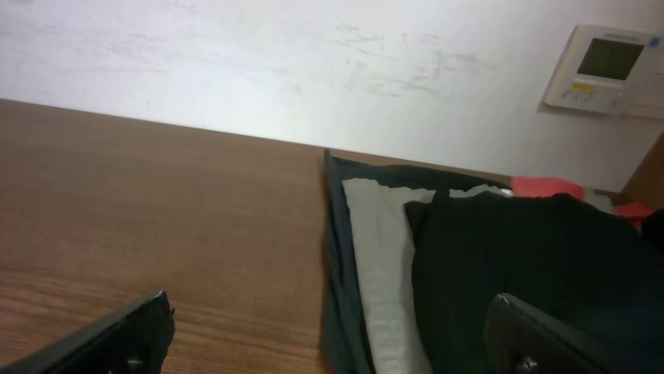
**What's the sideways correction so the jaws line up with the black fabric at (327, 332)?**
Left: 0.2cm

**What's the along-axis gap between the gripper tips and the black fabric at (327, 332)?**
13.2cm

